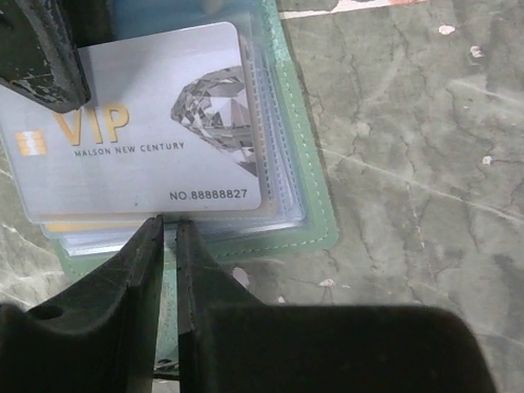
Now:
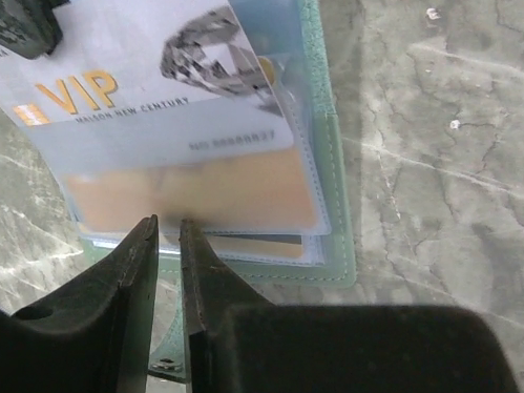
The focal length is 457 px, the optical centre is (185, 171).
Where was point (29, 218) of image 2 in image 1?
[22, 233]
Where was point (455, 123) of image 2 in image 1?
[487, 159]
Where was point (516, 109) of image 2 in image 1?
out of view
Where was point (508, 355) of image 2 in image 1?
[516, 375]
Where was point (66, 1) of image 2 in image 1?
moved
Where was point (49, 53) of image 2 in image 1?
moved
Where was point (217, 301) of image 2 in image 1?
on the gripper
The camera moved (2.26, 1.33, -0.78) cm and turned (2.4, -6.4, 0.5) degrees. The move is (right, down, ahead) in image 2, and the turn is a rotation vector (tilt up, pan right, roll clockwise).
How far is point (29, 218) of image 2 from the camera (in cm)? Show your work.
Same point in image 1: (22, 233)
Lens distortion: small
With the camera's turn undone = (22, 233) rotated by (-2.4, 6.4, -0.5) degrees = (77, 251)
Parallax in x = 77 - 29 = 48 px
Pixels from centre = 77 - 185 = -108 px
Depth = (focal length · move right - pixels from centre · move ahead) / parallax = (457 · 2.26 - (-108) · (-0.78)) / 48 = (1032.82 - 84.24) / 48 = 948.58 / 48 = 19.8 cm
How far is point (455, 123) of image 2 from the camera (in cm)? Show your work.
Same point in image 1: (487, 159)
Lens distortion: small
With the camera's turn undone = (487, 159) rotated by (-2.4, 6.4, -0.5) degrees = (566, 175)
Parallax in x = 566 - 455 = 111 px
Pixels from centre = 566 - 185 = 381 px
Depth = (focal length · move right - pixels from centre · move ahead) / parallax = (457 · 2.26 - 381 · (-0.78)) / 111 = (1032.82 - (-297.18)) / 111 = 1330 / 111 = 12.0 cm
